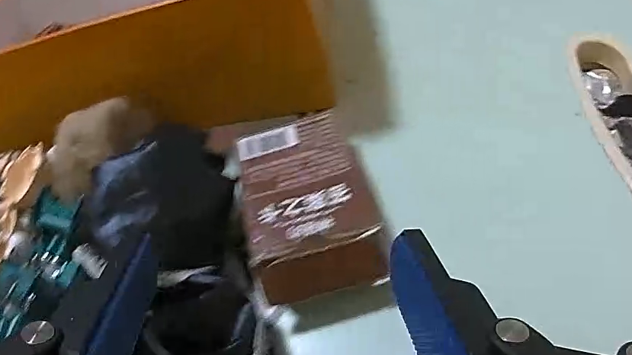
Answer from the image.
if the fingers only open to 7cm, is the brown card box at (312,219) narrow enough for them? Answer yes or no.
Yes.
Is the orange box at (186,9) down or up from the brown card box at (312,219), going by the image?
up
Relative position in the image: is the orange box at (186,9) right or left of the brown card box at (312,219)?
left
